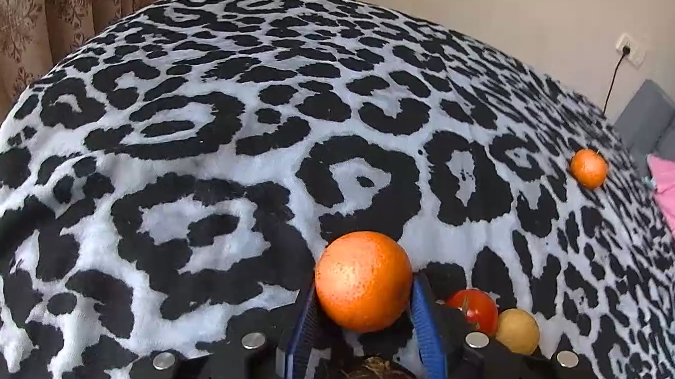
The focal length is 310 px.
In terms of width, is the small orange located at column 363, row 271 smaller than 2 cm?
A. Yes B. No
B
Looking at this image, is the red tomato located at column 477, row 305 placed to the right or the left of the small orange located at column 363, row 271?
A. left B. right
B
